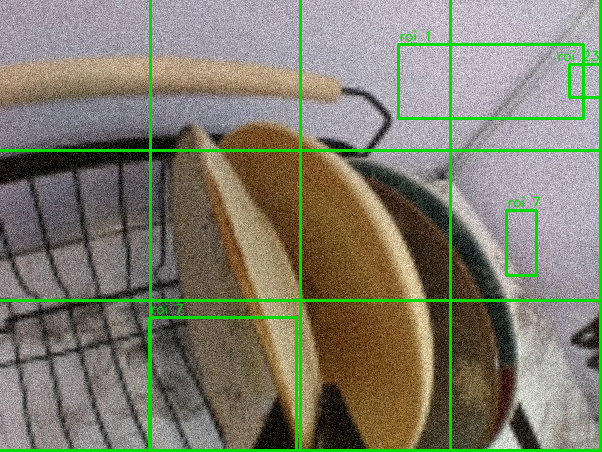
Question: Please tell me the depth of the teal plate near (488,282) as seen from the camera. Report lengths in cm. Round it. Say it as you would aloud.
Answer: Eleven centimetres.

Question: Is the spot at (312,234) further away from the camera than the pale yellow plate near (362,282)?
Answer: Yes.

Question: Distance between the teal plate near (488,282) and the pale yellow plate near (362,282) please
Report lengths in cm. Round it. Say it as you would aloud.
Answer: Five centimetres.

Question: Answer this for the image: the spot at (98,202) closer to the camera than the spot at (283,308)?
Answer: No.

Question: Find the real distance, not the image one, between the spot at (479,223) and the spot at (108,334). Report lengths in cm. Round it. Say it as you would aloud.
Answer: Sixty-seven centimetres.

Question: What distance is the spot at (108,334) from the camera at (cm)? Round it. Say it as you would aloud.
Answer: Twenty-two centimetres.

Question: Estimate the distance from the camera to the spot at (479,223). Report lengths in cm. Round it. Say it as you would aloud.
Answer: Sixty-one centimetres.

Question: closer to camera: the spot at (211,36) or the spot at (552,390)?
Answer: The spot at (211,36).

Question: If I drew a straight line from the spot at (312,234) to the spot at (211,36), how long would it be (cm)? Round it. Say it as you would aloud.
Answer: Eighteen centimetres.

